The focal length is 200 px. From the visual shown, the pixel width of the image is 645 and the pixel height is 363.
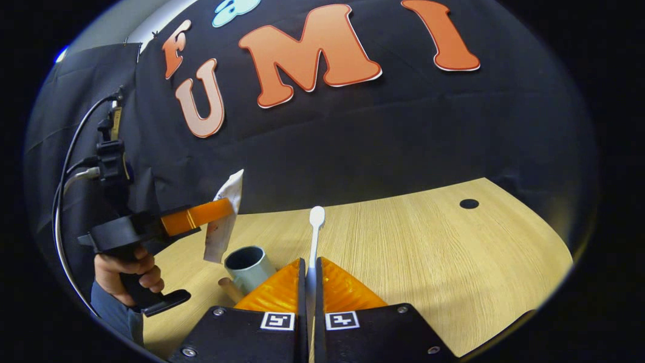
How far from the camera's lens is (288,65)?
439 millimetres

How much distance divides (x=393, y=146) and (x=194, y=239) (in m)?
0.767

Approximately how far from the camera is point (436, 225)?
1.208 feet

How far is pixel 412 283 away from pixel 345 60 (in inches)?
21.79

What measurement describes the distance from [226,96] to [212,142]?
8.20 inches

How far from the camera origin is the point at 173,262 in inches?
16.86

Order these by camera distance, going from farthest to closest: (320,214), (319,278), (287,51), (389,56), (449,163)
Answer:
(449,163)
(287,51)
(389,56)
(320,214)
(319,278)

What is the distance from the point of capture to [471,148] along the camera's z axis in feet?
1.384

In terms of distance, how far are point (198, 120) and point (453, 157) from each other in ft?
2.893

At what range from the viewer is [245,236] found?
554mm

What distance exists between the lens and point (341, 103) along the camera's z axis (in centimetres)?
46.7

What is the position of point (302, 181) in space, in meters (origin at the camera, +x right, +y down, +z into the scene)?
(-0.065, 0.000, 0.618)

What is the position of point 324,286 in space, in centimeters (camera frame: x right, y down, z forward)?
(0.2, 7.3, 10.4)

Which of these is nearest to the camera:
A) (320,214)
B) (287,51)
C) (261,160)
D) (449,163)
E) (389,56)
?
(320,214)

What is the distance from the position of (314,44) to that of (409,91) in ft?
0.926

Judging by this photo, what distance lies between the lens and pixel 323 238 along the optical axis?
460mm

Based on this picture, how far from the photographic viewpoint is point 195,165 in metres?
0.710

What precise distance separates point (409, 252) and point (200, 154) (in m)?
0.799

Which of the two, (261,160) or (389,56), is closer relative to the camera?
(389,56)

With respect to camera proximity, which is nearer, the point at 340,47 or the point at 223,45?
the point at 340,47

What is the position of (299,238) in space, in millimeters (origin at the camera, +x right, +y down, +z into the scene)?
(-59, 166, 482)

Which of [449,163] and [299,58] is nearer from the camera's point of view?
[299,58]

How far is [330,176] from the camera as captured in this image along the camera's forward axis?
1.922ft
